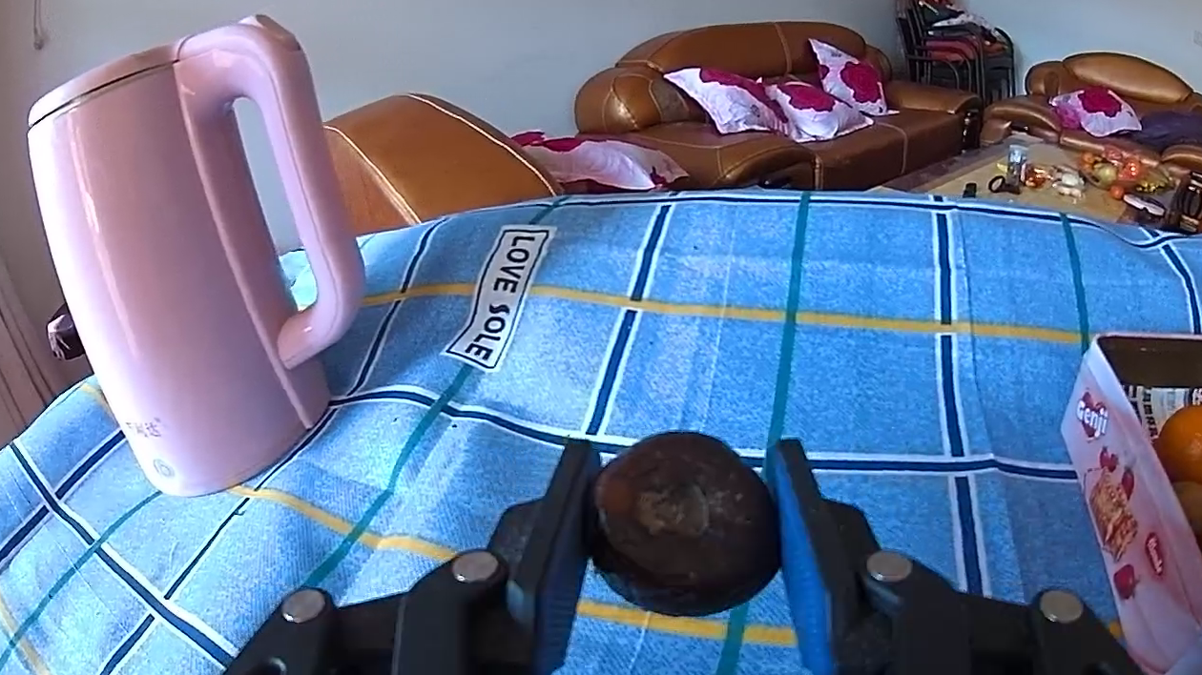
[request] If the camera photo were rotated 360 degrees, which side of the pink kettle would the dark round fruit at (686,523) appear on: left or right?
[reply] Right.
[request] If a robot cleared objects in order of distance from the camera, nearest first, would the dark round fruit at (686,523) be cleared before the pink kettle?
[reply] Yes.
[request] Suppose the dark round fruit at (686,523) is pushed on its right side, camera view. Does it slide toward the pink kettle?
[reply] Yes.
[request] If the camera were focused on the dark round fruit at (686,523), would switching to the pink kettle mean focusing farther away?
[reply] Yes.
